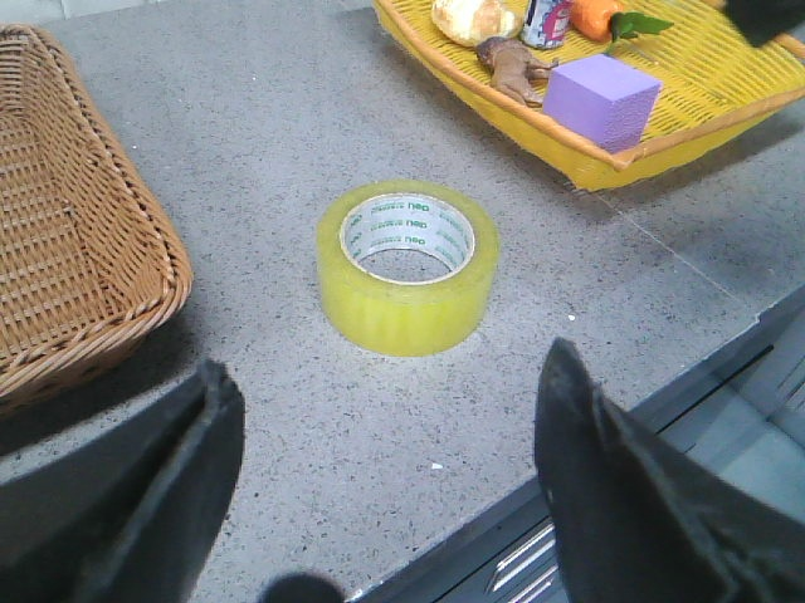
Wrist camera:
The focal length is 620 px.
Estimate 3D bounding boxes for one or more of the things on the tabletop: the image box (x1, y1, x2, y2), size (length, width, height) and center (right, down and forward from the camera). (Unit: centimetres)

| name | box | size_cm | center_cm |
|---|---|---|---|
| yellow tape roll | [317, 180, 499, 356] | [10.6, 10.5, 4.7] | [0.2, -2.1, 38.5] |

